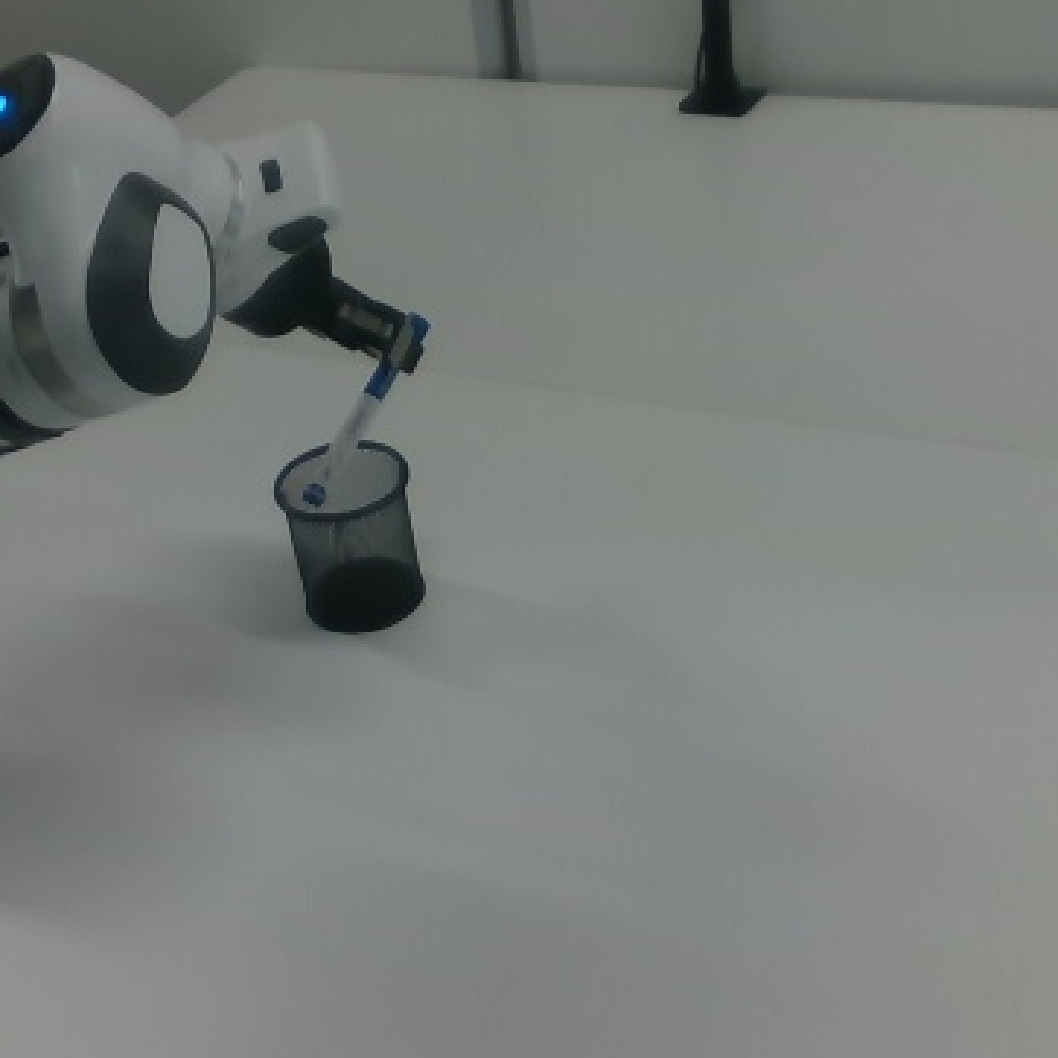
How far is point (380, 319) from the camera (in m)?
1.06
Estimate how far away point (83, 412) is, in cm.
90.4
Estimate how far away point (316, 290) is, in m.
1.04
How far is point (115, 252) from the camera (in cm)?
86.9
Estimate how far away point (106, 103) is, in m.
0.89
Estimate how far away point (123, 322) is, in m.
0.86
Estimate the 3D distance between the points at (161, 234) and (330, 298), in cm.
18.1
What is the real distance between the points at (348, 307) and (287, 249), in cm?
8.7
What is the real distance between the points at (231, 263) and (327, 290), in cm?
8.7
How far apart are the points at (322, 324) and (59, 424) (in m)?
0.21
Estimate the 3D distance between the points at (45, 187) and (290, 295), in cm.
19.3
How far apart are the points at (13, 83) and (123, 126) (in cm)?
5.8
